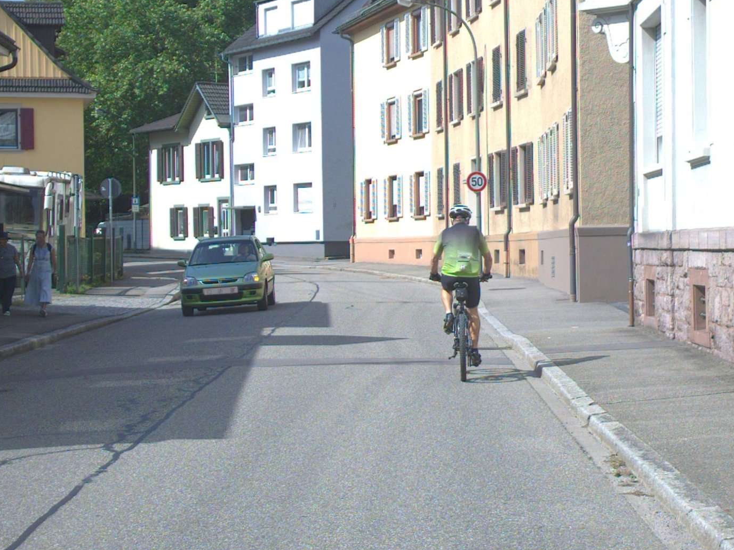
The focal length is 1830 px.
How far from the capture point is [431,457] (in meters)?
12.3

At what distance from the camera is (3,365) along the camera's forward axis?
23.2 m

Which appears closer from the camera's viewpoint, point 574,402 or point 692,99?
point 574,402

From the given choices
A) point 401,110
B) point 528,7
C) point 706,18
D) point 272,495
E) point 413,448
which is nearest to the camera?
point 272,495

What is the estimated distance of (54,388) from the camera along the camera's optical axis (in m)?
18.6

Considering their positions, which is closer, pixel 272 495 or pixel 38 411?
pixel 272 495

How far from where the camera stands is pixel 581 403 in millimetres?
15906

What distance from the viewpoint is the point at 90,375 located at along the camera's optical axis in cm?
2008

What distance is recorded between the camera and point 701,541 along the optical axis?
29.4ft

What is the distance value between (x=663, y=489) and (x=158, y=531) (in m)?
3.07

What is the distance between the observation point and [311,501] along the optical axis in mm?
10249

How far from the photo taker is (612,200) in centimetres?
3350

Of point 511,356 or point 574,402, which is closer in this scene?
point 574,402

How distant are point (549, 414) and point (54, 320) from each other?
56.0 ft

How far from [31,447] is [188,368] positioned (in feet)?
21.6

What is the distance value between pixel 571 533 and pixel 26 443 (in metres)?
5.45

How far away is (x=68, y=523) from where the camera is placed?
959cm

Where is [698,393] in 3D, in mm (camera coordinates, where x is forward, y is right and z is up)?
(15136, 2751, -974)

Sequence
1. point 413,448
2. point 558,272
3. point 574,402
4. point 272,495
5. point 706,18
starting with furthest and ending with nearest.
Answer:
point 558,272 > point 706,18 > point 574,402 > point 413,448 > point 272,495

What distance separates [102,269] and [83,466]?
36242 mm

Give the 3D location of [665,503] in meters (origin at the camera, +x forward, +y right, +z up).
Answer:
(10.25, 1.68, -1.28)

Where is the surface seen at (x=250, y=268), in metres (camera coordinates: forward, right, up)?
(35.01, -2.23, 0.13)

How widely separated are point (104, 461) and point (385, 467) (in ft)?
6.11
